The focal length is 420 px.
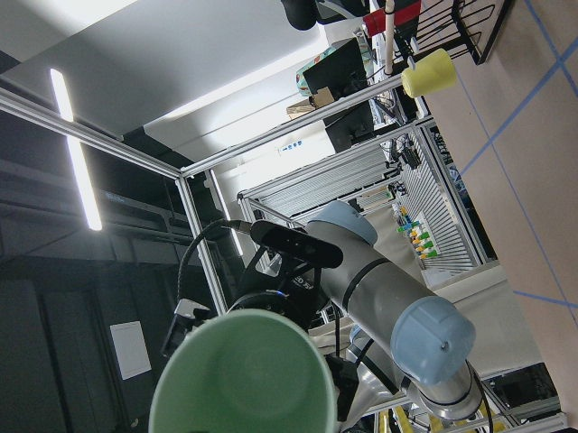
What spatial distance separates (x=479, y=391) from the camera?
1.976 feet

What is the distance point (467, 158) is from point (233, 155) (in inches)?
32.52

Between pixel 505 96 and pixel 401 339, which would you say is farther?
pixel 505 96

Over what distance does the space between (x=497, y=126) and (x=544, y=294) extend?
448 millimetres

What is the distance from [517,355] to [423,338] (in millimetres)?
1494

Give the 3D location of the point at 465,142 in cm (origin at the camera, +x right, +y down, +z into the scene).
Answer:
(49.5, -20.5, 116.9)

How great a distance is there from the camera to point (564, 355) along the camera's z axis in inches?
42.18

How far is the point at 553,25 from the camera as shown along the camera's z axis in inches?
22.49

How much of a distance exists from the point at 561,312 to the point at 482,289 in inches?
28.89

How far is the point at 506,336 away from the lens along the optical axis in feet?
5.364

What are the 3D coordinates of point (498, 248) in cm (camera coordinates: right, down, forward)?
(63.8, 10.2, 126.6)

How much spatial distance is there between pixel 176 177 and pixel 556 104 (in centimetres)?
133.1

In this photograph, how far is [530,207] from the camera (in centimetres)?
90.3

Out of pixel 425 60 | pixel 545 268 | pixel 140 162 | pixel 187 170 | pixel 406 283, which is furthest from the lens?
pixel 187 170

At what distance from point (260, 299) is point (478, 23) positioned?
27.18 inches

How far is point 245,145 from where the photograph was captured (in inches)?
61.87

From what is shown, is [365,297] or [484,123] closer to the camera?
[365,297]

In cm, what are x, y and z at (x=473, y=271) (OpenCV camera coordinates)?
(78.2, 24.2, 176.5)

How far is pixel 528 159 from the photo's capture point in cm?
81.8

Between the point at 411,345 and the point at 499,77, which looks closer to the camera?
the point at 411,345

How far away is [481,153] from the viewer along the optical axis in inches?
42.17

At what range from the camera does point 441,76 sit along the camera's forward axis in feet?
2.599

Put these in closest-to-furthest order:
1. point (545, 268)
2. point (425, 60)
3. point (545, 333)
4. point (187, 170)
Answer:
point (425, 60) → point (545, 268) → point (545, 333) → point (187, 170)
